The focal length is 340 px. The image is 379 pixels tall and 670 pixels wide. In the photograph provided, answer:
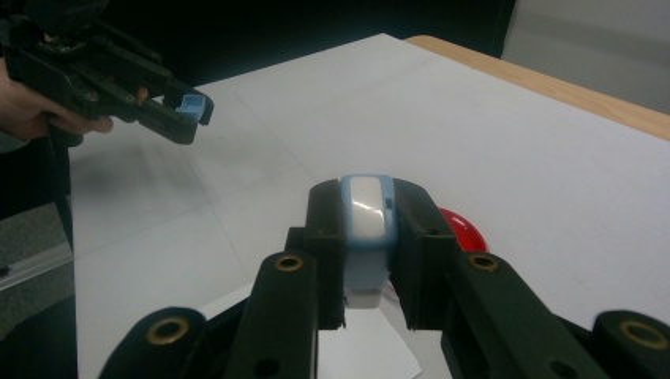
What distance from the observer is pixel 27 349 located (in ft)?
0.949

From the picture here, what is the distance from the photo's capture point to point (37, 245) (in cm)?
119.3

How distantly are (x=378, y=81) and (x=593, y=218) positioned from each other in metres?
0.294

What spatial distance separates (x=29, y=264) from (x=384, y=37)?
133.1cm

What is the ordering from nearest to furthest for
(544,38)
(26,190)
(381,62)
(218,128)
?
(218,128) < (381,62) < (26,190) < (544,38)

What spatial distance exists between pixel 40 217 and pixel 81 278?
4.577ft

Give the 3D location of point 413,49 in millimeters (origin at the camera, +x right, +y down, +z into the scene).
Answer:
(123, -217, 534)

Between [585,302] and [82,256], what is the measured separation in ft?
1.165

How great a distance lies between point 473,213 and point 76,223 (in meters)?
0.333

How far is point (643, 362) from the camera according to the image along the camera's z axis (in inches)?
1.87

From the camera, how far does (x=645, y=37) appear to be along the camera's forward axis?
4.013 ft

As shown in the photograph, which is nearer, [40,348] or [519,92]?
[40,348]

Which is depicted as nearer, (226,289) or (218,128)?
(226,289)

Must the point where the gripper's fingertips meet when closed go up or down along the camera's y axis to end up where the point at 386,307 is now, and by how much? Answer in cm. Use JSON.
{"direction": "down", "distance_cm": 6.8}

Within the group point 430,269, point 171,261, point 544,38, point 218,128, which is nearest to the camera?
point 430,269

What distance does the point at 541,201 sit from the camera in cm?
27.8

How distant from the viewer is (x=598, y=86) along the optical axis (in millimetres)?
1386

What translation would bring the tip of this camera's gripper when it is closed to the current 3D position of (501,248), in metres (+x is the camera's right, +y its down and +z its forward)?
(0.111, 0.036, 0.133)

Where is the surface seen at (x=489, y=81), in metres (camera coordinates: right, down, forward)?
(0.200, -0.140, 0.443)

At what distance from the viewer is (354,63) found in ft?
1.663

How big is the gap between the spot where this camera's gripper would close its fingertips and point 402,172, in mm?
212

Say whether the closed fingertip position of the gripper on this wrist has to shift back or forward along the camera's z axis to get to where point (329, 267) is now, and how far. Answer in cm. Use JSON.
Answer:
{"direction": "back", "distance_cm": 4.3}

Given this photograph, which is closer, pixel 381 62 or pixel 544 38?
pixel 381 62

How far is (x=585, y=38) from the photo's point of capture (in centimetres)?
134.6

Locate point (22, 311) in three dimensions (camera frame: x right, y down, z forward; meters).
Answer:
(-0.924, 0.365, 1.014)

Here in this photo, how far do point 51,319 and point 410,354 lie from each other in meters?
0.325

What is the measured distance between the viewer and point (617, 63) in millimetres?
1311
